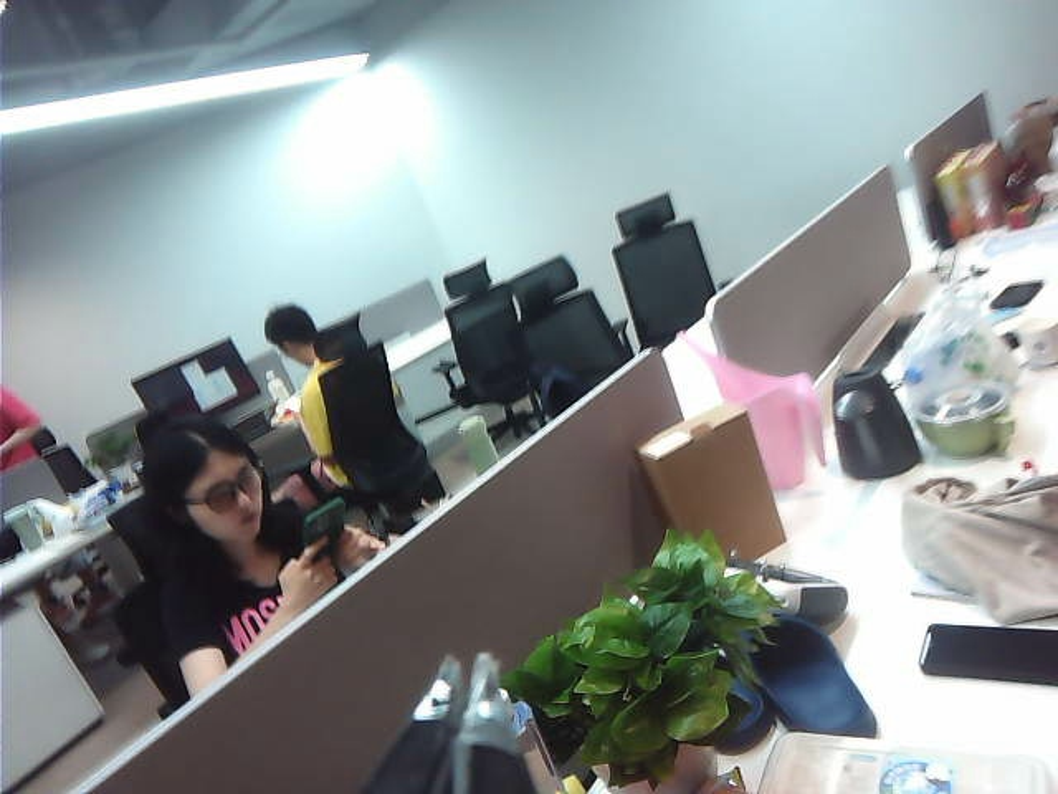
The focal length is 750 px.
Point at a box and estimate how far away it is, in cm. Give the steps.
Location: (703, 467)
Opposite edges: (662, 511), (763, 470)
Size in the image = √((763 − 662)² + (511 − 470)²) = 109 px
Actual size ≈ 17.7 cm
Depth = focal length × actual size / size in the image = 750 × 17.7 / 109 = 121.8 cm
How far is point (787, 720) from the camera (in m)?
0.850
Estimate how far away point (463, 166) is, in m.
5.136
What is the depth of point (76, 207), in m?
4.411
